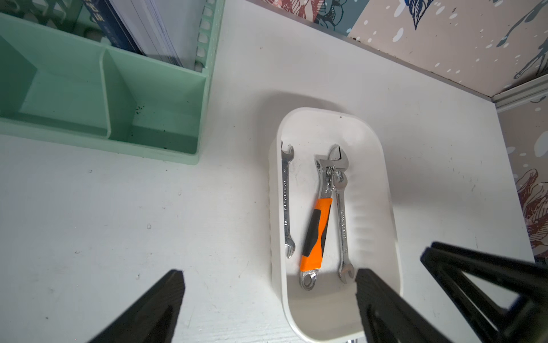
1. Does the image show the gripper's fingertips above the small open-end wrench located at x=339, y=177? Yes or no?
no
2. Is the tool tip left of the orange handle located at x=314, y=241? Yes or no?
yes
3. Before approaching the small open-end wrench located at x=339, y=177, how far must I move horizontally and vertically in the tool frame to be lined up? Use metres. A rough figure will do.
right by 0.11 metres and down by 0.07 metres
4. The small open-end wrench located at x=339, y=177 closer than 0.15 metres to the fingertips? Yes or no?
no
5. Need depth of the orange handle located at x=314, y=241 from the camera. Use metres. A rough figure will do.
0.27 metres
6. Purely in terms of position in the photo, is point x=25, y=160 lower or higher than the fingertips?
higher
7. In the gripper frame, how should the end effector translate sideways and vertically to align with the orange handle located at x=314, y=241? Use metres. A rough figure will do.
right by 0.06 metres and down by 0.12 metres
